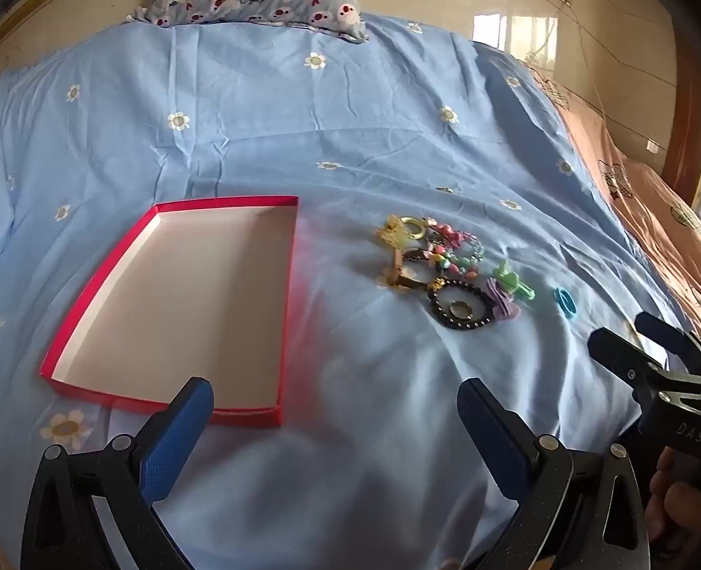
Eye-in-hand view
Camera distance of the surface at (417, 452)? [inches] The surface at (417, 452) sits about 5.9 in away.
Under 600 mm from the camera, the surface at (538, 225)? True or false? True
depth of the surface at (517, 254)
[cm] Looks like 33.8 cm.
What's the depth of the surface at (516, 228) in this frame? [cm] The camera is 37.2 cm from the surface at (516, 228).
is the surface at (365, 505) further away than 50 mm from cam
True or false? True
